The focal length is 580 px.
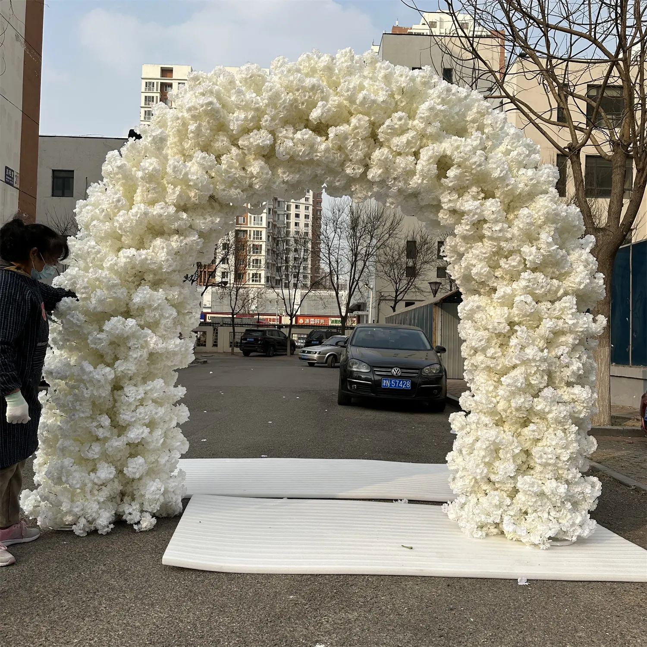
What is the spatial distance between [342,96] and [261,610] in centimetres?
328

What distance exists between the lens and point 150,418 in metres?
4.02

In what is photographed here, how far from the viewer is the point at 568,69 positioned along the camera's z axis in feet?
36.6

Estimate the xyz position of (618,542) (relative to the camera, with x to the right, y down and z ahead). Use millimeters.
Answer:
(2009, 1493, 3953)

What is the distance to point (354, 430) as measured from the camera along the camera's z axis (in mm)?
8719

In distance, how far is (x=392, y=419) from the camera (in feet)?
32.9

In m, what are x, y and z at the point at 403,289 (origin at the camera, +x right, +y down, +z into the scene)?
(5.50, -2.34, 40.16)

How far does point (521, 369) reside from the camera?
383 centimetres

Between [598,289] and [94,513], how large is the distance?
3.73 meters

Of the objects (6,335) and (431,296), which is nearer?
(6,335)

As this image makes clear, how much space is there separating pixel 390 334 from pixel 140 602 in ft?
31.3

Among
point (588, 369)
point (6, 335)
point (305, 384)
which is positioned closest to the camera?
point (6, 335)

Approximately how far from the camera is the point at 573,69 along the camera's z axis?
12.5m

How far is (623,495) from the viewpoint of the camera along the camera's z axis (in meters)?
5.47

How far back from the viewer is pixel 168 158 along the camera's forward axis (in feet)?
13.8

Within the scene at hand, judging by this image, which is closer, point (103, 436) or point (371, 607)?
point (371, 607)

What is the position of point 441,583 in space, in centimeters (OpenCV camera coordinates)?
(67, 148, 330)

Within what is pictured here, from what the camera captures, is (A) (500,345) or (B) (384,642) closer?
(B) (384,642)

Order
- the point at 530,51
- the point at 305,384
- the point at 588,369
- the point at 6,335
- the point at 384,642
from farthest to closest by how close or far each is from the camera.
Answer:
the point at 305,384 → the point at 530,51 → the point at 588,369 → the point at 6,335 → the point at 384,642

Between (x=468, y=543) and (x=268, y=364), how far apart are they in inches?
1023

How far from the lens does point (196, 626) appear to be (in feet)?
8.93

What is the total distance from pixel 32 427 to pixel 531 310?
10.9ft

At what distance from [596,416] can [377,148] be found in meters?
7.16
